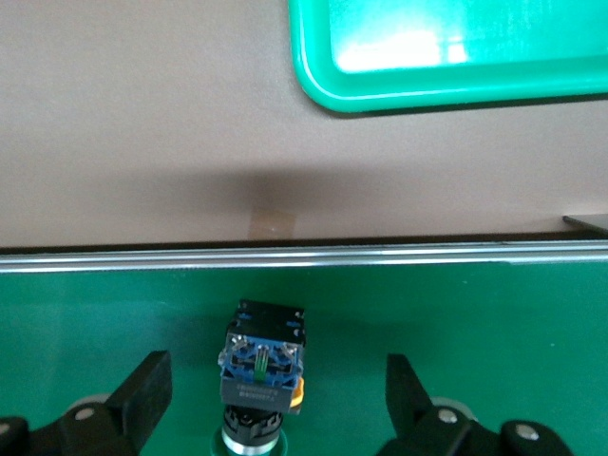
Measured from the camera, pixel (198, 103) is 0.22 m away.
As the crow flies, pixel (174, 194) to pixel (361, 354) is 0.15 m.
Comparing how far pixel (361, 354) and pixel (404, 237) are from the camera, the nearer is pixel (361, 354).
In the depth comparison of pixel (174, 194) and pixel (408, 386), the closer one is pixel (408, 386).
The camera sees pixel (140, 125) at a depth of 0.23 m.
